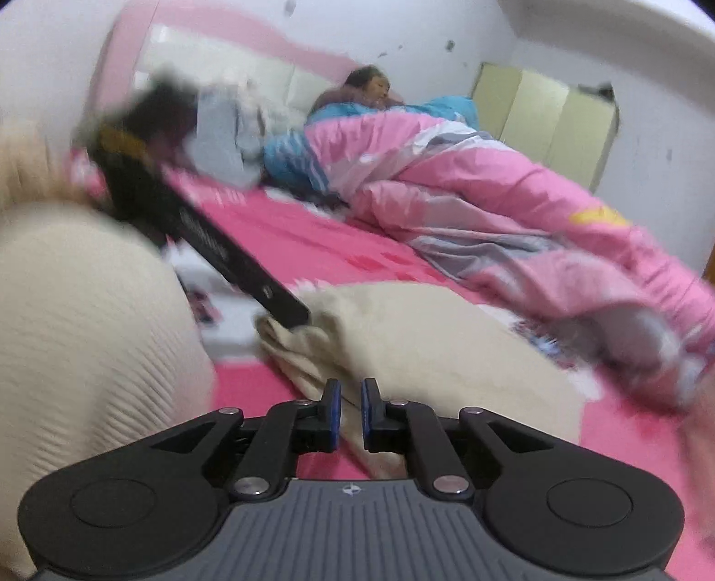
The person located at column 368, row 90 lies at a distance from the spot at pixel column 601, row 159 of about 67 inches.
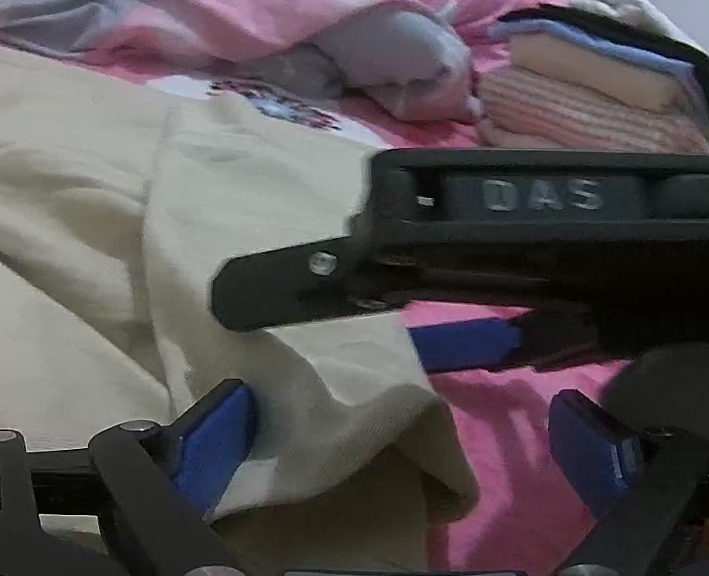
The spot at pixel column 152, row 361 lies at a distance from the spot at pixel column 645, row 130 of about 22 inches.
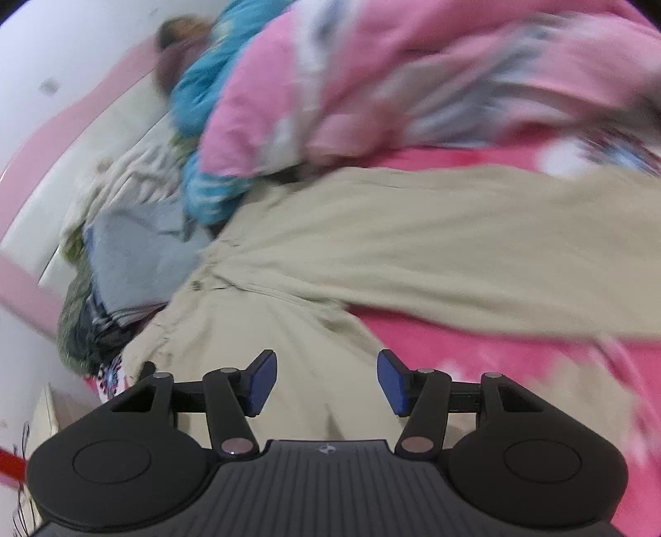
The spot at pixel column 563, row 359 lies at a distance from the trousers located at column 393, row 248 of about 8 inches.
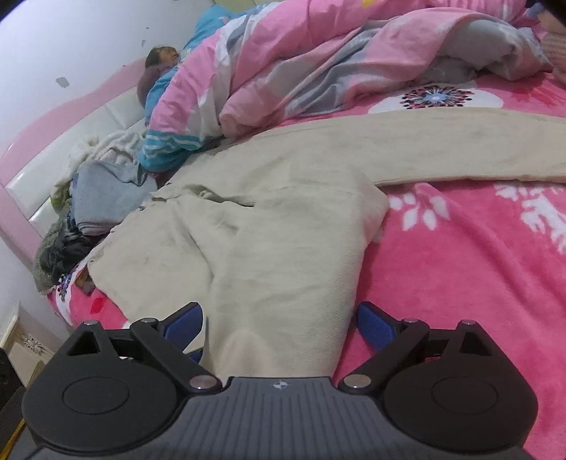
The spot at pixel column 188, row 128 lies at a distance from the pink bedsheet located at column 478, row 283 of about 25 inches.
